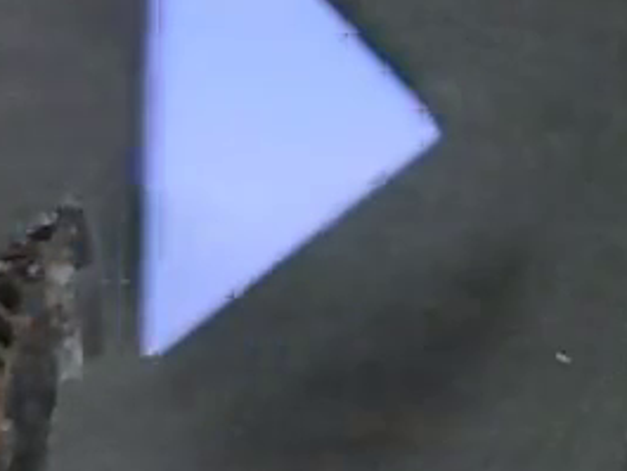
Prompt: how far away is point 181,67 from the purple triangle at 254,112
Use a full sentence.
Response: The distance from the purple triangle at 254,112 to point 181,67 is 0.4 inches.

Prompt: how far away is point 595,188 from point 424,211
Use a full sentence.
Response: The distance from point 424,211 to point 595,188 is 0.9 inches.

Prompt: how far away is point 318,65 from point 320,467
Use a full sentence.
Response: The distance from point 320,467 to point 318,65 is 2.6 inches.

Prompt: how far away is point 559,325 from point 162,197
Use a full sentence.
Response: The distance from point 162,197 to point 559,325 is 2.4 inches.

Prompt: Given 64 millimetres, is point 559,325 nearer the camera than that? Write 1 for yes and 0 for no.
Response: 0

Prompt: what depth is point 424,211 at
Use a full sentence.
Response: Measured from the camera, point 424,211 is 5.8 inches away.

